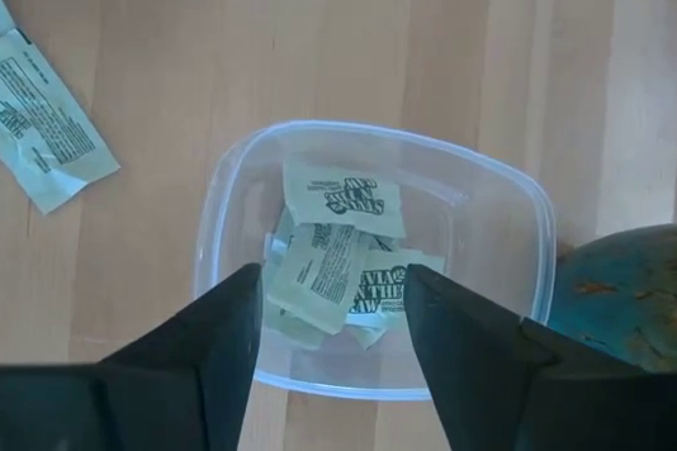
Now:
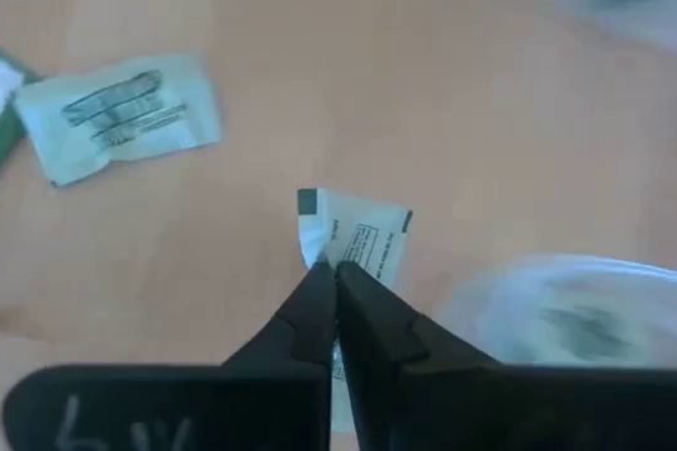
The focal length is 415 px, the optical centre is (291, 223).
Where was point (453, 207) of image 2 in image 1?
[228, 104]
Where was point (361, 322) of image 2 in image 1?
on the gripper
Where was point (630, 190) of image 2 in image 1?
[385, 81]
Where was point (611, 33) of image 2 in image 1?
out of view
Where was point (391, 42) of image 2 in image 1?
out of view
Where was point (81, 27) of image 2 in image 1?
out of view
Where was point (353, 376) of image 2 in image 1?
on the gripper
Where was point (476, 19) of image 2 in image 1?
out of view
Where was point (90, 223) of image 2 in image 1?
out of view
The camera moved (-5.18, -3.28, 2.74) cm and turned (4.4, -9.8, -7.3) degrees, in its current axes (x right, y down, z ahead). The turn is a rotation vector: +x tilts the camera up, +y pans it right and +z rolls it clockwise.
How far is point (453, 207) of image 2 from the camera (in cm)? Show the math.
In image 1: (228, 104)
Lens distortion: small
Without the rotation = (228, 104) rotated by (-4.4, 9.8, 7.3) degrees = (313, 136)
Parallax in x = 313 - 453 = -140 px
Pixels from centre = 313 - 291 = 22 px
Depth = (focal length * move right - pixels from centre * move ahead) / parallax = (415 * (-5.18) - 22 * 2.74) / (-140) = (-2149.7 - 60.28) / (-140) = -2209.98 / (-140) = 15.8 cm
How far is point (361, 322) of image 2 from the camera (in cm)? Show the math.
In image 1: it moves with the camera, so can't triangulate
Estimated depth ≈ 7.8 cm
